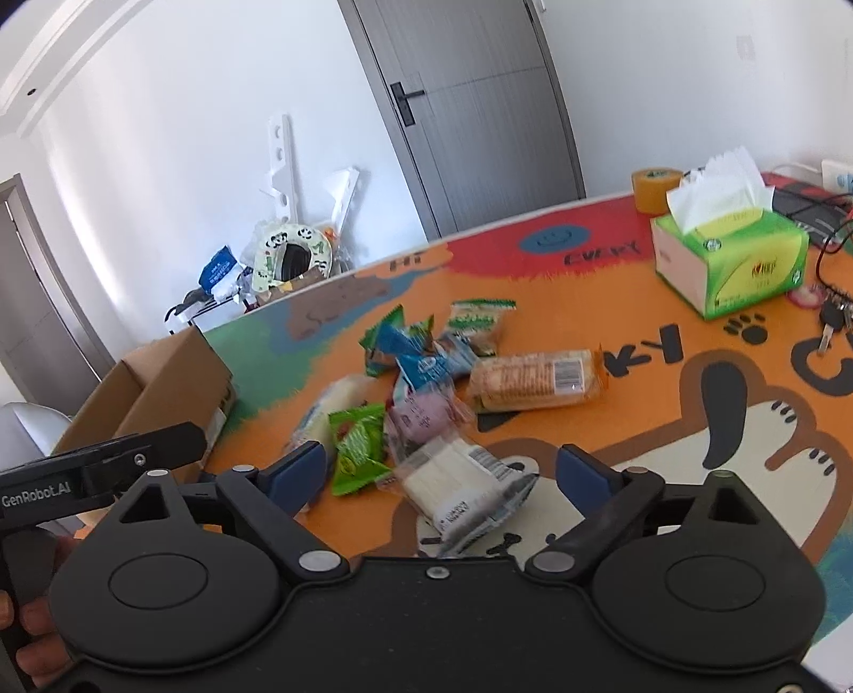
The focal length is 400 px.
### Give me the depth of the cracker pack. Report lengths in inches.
10.3 inches

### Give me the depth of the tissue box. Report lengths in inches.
9.5 inches

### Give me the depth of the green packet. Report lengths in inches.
10.2 inches

